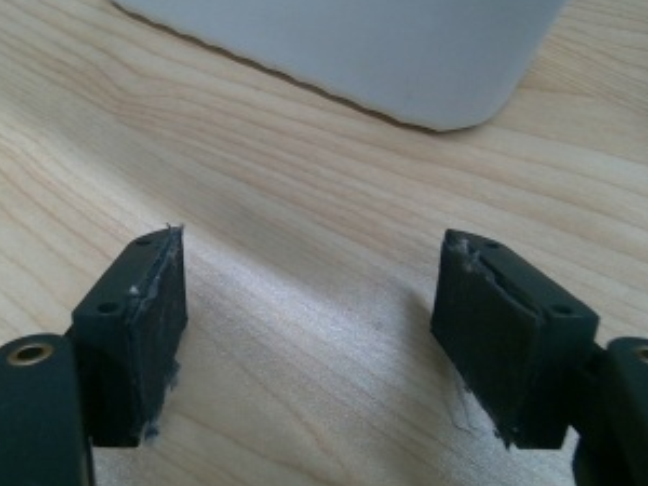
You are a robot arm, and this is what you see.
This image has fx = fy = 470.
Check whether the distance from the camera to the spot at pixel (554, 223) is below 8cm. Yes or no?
No

